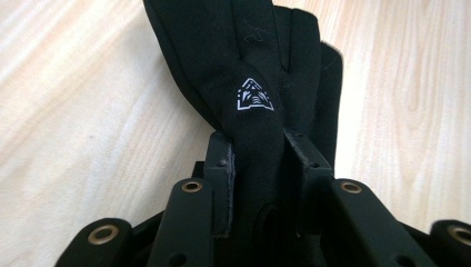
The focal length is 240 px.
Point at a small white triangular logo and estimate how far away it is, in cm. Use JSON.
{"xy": [256, 96], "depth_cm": 9.5}
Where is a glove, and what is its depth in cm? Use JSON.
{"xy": [249, 61], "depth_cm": 11.3}
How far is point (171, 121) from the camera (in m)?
0.128
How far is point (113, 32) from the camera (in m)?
0.138
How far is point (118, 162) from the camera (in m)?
0.117
